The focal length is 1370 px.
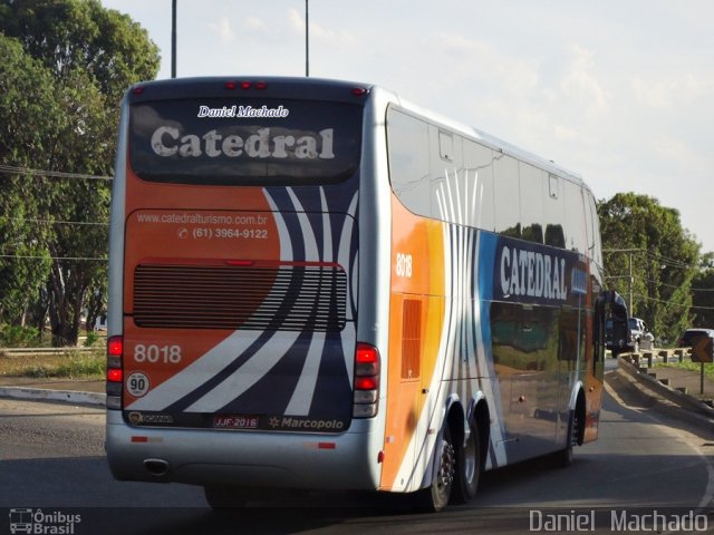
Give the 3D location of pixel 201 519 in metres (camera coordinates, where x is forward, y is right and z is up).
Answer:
(12.27, -1.39, -2.26)

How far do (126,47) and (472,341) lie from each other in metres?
63.3

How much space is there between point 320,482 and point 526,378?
587cm

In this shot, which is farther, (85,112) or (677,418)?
(85,112)

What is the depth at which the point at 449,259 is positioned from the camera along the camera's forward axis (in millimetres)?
13008

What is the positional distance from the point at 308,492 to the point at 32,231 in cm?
4595

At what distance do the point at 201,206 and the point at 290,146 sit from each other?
0.87 m

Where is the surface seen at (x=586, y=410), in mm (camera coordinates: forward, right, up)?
(19922, 3328, -2081)

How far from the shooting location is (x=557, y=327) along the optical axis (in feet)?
58.3

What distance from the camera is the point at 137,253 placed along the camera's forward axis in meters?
11.2

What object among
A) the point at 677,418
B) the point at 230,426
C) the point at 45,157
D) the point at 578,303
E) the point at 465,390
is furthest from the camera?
the point at 45,157

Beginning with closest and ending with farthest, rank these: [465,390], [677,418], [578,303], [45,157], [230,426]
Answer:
[230,426] < [465,390] < [578,303] < [677,418] < [45,157]

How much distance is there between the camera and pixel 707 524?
39.5 ft

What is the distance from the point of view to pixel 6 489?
13.9m

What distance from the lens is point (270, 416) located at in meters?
10.9

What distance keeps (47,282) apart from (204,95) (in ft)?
182

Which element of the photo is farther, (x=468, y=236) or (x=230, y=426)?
(x=468, y=236)

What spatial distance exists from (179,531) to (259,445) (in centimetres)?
127

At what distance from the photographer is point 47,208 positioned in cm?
5956

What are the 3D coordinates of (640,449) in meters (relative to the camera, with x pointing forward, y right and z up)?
(21.84, 4.52, -2.90)

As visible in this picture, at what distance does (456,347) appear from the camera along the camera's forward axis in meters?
13.3

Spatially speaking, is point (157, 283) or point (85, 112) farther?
point (85, 112)

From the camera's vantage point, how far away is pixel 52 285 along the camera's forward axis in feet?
212
